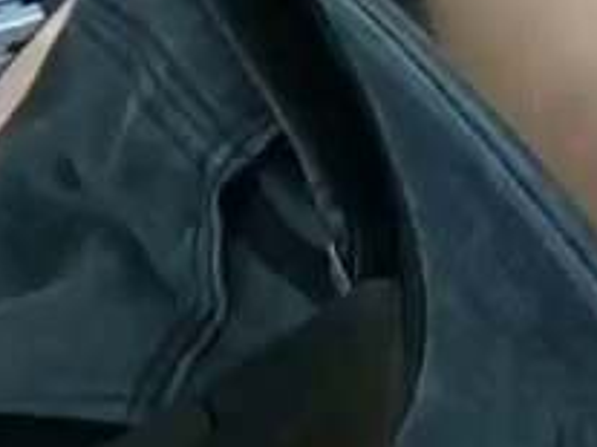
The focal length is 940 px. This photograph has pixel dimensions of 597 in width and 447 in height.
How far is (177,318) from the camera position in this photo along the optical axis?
0.753 feet

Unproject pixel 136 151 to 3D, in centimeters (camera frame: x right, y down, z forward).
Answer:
(-3.6, -1.7, 22.9)

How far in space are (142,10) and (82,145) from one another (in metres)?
0.037

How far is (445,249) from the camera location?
165mm

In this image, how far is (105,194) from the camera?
23.9cm

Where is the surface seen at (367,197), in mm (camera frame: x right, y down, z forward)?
(14, -5, 185)

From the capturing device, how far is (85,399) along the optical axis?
9.23 inches

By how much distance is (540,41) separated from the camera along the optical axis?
20.4cm

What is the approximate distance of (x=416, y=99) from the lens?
153mm

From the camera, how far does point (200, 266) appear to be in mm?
226

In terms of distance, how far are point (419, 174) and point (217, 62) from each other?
0.227 feet

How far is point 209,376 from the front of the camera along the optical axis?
225 millimetres

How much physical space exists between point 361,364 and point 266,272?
0.433 feet

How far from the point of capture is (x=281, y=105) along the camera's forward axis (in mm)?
189

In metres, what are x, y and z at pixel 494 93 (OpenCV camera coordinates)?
(0.045, -0.030, 0.210)
